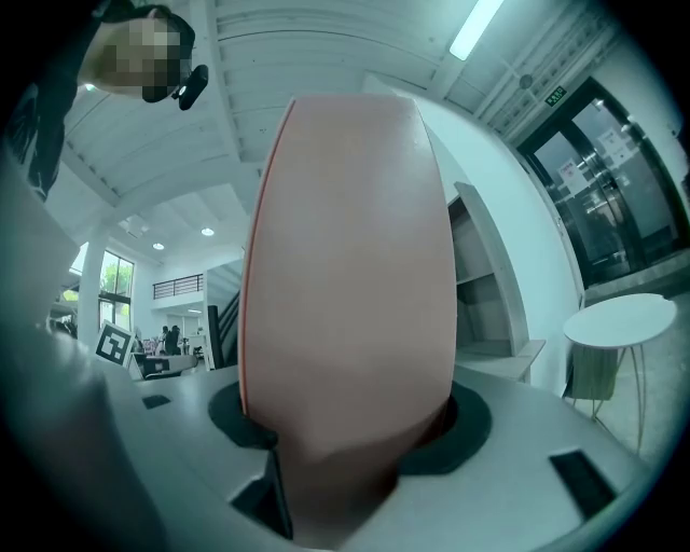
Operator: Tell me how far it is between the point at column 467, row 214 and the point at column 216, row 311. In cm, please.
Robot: 379.0 centimeters
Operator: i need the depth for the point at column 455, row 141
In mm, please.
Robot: 623 millimeters
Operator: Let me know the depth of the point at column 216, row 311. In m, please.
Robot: 2.649 meters
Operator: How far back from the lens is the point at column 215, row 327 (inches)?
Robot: 99.6 inches
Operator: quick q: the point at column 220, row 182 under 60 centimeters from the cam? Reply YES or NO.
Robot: NO
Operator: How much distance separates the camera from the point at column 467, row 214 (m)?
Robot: 0.560 meters
